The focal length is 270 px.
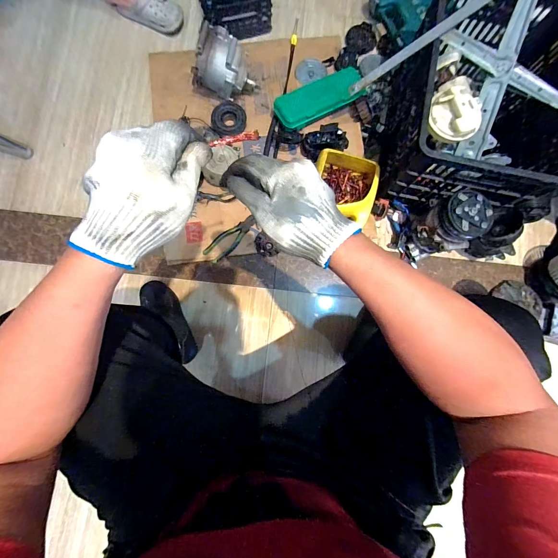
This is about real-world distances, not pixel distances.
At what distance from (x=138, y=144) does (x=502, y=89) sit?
0.786 metres

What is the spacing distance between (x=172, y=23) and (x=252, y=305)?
932 mm

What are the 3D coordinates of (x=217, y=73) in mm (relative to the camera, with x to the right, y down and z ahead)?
(-170, -570, 761)

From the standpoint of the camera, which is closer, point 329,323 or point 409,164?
point 409,164

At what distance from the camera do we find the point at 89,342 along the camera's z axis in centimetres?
23.9

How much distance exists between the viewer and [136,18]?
93.9cm

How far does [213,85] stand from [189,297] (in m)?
0.613

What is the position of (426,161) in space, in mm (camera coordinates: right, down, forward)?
(317, -252, 589)

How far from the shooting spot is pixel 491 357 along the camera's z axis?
239mm

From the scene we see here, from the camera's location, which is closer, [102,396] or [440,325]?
[440,325]

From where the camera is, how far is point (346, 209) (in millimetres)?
767

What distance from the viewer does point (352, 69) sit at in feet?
2.778

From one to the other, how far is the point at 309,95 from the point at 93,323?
853 mm

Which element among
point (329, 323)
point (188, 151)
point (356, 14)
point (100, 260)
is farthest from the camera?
point (356, 14)

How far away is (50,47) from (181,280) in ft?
2.989

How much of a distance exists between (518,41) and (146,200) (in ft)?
2.596

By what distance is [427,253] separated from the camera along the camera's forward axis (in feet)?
2.529

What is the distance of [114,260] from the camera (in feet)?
0.713

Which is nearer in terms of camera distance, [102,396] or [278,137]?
[102,396]

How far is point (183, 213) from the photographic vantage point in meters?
0.236

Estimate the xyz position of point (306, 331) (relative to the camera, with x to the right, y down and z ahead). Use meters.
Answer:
(0.079, 0.151, 0.797)

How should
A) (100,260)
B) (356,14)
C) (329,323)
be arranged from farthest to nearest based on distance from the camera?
1. (356,14)
2. (329,323)
3. (100,260)

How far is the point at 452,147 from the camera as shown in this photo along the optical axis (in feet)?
2.401
